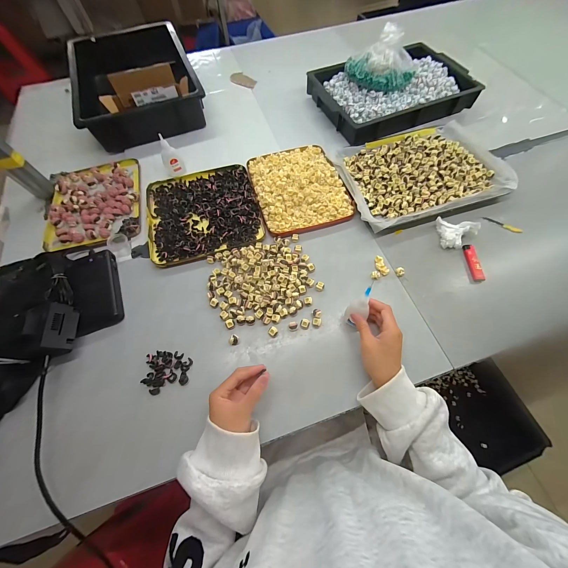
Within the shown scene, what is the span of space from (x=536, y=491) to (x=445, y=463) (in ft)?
3.463

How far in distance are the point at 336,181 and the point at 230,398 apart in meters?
0.497

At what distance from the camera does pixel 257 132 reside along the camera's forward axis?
690 millimetres

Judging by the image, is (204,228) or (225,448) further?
(204,228)

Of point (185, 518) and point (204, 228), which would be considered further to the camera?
point (204, 228)

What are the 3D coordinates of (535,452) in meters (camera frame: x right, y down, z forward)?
(0.798, 0.534, 0.765)

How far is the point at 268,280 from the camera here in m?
0.463

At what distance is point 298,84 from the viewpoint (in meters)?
0.769

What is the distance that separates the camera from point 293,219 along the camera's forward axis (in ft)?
1.705

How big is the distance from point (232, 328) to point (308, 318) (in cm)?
13.8

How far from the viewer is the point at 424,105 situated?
2.004ft

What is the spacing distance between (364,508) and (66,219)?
29.41 inches

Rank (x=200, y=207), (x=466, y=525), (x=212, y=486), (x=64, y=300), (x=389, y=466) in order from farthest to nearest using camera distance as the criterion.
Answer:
(x=200, y=207), (x=64, y=300), (x=389, y=466), (x=212, y=486), (x=466, y=525)

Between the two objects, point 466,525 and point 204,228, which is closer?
point 466,525

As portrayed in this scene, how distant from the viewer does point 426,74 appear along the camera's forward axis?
0.670 meters

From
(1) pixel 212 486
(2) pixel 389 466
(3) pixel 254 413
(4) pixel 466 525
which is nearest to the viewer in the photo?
(4) pixel 466 525

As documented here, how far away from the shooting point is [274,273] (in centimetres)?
46.7

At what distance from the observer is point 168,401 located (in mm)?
396

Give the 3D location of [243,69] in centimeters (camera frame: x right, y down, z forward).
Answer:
(-13.6, -72.7, 81.7)

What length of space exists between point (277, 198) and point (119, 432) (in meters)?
0.504

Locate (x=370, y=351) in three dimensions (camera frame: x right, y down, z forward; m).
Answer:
(0.132, 0.102, 0.367)

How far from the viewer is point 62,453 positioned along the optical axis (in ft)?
1.143

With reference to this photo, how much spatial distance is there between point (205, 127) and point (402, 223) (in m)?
0.596
